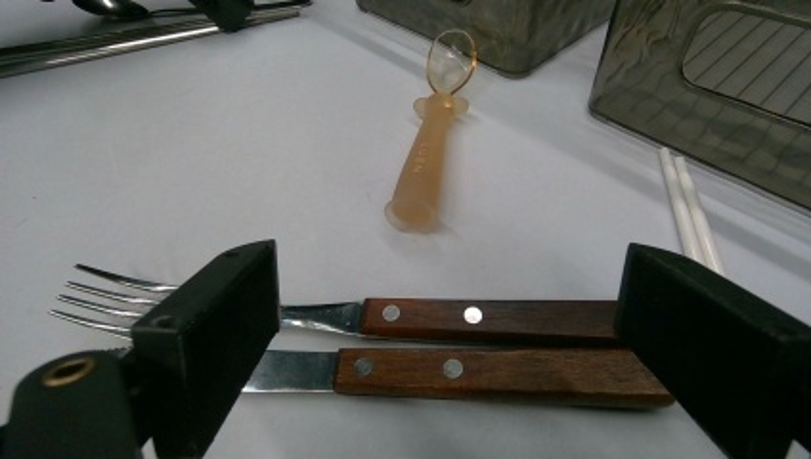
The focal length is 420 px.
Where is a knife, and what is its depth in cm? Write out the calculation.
Position in the image: (559, 377)
Edge pixels: (457, 398), (460, 349)
Span in the image = √((460 − 457)² + (398 − 349)²) = 49 px
Real span ≈ 1.4 cm
Distance = focal length × real span ÷ span in the image = 420 × 1.4 ÷ 49 = 12.0 cm
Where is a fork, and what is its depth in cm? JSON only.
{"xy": [547, 322], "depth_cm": 13.0}
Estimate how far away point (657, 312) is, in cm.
8.1
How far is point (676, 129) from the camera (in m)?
0.175
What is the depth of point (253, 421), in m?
0.128
